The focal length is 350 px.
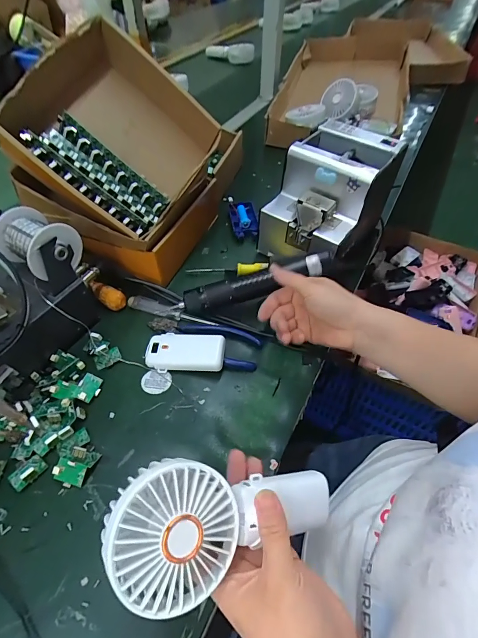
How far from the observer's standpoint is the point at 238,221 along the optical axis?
23.18 inches

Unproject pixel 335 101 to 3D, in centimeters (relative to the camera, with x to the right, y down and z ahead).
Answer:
(22.9, -51.7, 83.2)

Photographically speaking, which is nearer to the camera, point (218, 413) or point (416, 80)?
point (218, 413)

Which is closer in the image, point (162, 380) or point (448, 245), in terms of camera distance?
point (162, 380)

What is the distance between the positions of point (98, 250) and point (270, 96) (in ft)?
2.385

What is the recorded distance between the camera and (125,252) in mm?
465

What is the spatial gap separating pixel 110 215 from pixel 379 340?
35.0 centimetres

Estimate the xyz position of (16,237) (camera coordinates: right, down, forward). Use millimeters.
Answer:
(-245, -89, 384)

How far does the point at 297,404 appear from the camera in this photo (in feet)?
1.304

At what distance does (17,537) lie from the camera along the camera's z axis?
1.026 ft

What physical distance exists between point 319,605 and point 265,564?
0.043 metres

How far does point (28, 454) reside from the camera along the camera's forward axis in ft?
1.161

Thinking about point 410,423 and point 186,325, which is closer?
point 186,325

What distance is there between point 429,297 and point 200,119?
0.685m

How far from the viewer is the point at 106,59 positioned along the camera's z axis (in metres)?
0.471

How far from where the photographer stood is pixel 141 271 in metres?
0.489

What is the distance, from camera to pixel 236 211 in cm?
60.5

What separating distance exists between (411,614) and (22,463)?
353 millimetres

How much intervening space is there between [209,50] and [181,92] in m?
0.883

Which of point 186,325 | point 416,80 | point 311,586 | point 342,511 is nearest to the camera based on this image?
point 311,586

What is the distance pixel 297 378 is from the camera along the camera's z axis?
41.5 centimetres

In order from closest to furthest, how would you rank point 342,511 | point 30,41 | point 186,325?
point 342,511, point 186,325, point 30,41

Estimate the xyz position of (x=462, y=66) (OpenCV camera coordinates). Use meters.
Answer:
(0.686, -0.775, 1.074)
